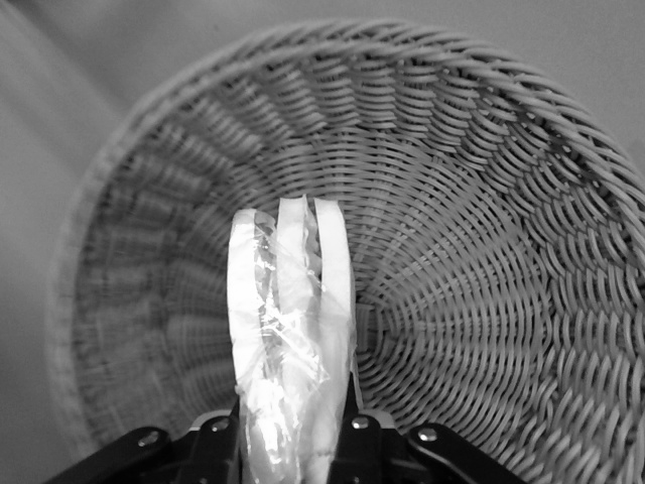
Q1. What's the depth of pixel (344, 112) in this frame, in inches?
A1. 7.8 in.

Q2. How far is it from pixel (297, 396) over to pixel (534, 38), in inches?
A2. 8.7 in.

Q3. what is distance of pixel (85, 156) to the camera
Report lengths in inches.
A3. 9.5 in.

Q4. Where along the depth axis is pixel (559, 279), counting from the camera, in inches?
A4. 7.7 in.

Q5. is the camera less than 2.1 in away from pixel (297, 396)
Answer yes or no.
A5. No.

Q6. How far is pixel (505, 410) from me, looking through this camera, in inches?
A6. 8.2 in.

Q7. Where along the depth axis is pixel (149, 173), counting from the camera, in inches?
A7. 7.6 in.

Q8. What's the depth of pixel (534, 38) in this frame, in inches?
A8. 8.3 in.

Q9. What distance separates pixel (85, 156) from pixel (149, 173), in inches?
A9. 3.2 in.

